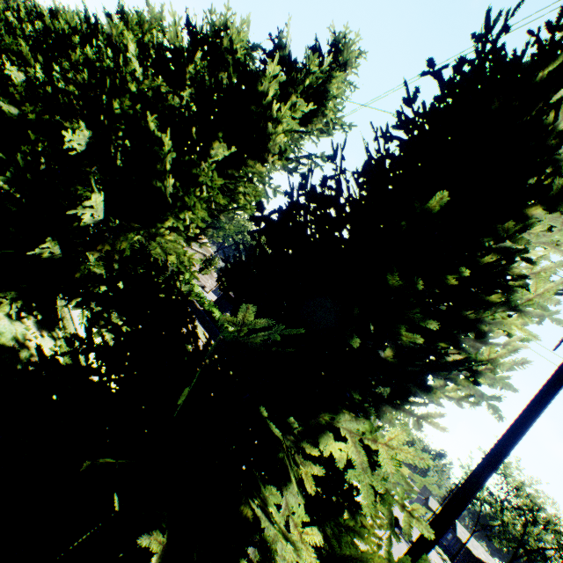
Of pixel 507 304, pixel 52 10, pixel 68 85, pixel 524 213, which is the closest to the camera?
pixel 507 304

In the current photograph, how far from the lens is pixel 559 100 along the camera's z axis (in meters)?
4.23

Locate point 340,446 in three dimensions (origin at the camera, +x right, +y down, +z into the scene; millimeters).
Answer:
(574, 1595, 2723)

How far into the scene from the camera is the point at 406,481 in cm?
345

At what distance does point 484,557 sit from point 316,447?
90.8 metres

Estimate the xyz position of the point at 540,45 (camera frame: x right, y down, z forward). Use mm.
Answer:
(3972, -3622, 4316)

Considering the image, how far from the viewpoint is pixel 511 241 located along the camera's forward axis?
119 inches

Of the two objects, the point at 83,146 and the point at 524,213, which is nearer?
the point at 524,213

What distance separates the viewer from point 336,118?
314 inches

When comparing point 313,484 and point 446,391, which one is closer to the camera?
point 313,484

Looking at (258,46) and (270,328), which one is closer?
(270,328)

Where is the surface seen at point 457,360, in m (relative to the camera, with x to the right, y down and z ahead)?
(1.92, 0.86, 3.07)

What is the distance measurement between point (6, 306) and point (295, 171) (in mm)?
7302

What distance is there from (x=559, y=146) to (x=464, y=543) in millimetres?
81850

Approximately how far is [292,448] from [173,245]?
5.55 metres

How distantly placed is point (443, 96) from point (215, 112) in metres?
5.13

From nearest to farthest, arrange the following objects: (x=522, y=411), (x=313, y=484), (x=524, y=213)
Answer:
(x=313, y=484), (x=524, y=213), (x=522, y=411)

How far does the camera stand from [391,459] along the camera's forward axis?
246cm

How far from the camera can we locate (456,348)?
3701 mm

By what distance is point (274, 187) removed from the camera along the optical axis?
7719 millimetres

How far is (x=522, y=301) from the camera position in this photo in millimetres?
3035

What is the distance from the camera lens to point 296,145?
8688 millimetres

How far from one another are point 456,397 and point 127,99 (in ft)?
38.1
